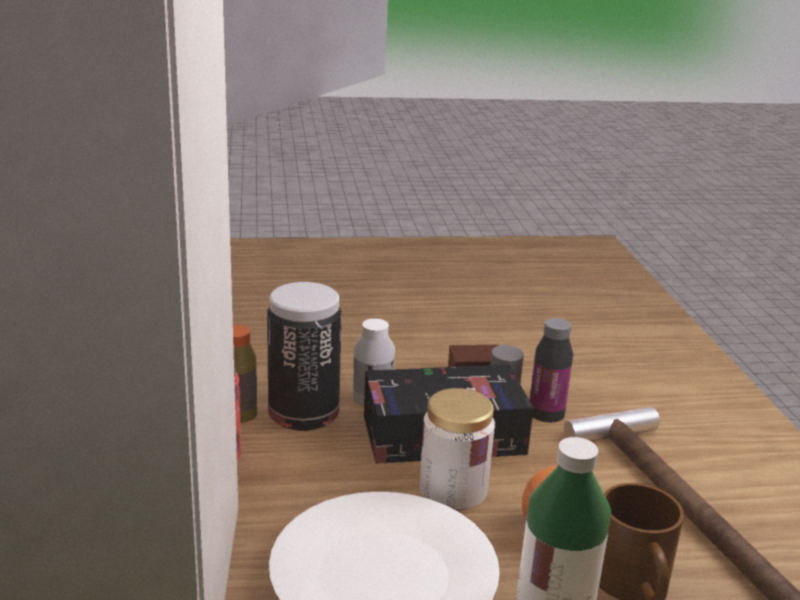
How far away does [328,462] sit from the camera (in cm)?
101.3

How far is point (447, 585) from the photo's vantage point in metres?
0.84

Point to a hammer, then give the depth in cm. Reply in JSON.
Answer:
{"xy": [684, 493], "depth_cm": 95.2}

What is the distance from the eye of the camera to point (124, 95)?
51.7cm

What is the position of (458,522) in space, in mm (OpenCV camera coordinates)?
(56, 213, 905)

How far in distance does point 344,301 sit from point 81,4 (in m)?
0.91

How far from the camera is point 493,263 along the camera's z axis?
5.060 ft

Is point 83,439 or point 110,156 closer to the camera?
point 110,156

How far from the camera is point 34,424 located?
601mm

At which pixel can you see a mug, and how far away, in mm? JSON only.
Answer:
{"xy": [638, 547], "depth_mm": 815}

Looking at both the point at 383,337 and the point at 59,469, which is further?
the point at 383,337

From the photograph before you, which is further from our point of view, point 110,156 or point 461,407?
point 461,407

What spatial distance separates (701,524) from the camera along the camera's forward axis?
3.023 feet

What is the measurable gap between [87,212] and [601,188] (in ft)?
11.94

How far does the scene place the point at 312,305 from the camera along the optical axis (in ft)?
3.32

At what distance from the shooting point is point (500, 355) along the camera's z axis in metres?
1.11

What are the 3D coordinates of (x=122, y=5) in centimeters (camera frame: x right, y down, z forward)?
(-14.6, -15.5, 49.7)

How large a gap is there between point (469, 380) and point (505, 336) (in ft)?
0.83

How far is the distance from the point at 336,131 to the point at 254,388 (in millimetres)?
3693
